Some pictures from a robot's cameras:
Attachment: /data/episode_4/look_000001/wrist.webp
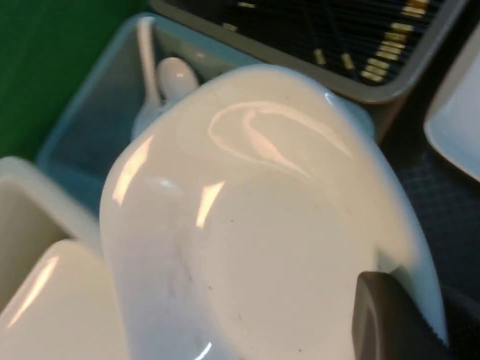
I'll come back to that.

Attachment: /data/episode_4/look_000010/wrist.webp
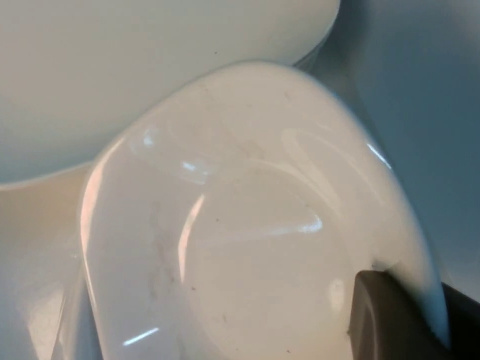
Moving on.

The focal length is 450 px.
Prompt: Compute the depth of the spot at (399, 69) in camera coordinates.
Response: 310 mm

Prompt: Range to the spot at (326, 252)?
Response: 134 mm

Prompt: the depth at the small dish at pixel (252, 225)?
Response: 143 mm

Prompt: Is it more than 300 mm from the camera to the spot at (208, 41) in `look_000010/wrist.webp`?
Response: No

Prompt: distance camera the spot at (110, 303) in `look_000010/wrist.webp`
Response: 151 mm

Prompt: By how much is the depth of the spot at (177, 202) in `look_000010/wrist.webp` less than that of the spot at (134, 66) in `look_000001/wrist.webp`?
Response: 353 mm

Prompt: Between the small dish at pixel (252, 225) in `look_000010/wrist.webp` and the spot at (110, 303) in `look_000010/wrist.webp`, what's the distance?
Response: 55 mm

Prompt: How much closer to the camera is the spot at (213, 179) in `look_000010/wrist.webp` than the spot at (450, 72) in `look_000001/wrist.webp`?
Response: 268 mm

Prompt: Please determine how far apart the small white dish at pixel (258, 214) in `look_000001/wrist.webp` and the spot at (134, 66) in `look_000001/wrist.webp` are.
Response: 400 mm

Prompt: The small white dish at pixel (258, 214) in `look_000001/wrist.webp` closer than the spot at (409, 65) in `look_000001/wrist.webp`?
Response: Yes

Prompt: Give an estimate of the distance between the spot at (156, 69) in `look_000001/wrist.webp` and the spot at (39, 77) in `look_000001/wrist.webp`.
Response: 124 mm

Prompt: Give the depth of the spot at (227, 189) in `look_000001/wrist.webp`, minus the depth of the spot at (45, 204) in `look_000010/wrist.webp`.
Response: -165 mm

